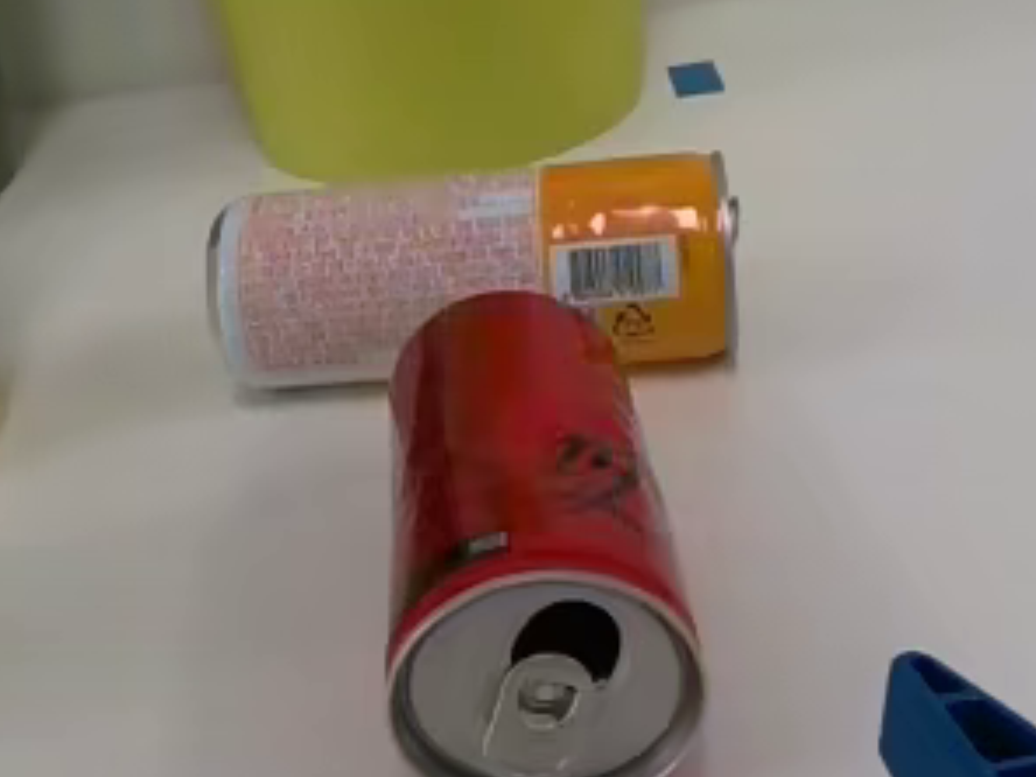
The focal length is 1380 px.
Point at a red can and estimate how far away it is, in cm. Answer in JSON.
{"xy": [544, 614], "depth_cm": 21.9}
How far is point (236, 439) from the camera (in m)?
0.364
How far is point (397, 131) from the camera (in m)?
0.495
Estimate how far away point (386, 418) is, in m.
0.361
